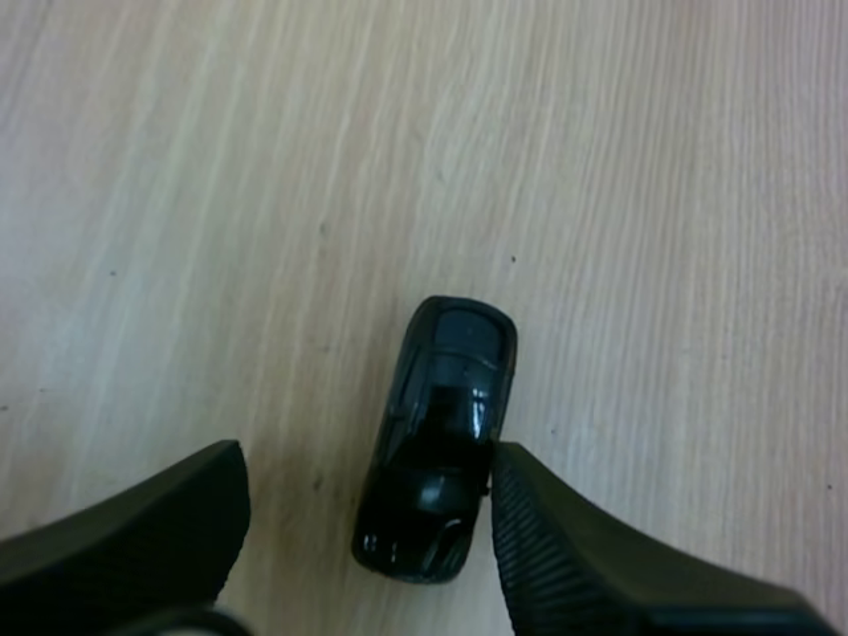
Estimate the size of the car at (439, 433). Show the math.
Physical size ~ 6.5 cm
Endpoints: (401, 579), (475, 301)
Size in pixels = sqrt((475 - 401)**2 + (579 - 301)**2) = 288 px
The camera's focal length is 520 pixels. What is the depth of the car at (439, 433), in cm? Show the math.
Depth = focal length * physical size / size in pixels = 520 * 6.5 / 288 = 11.7 cm
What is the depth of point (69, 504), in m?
0.120
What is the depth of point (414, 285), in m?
0.138
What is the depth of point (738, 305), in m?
0.150
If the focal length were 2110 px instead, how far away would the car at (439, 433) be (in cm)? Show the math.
Depth = focal length * physical size / size in pixels = 2110 * 6.5 / 288 = 47.6 cm
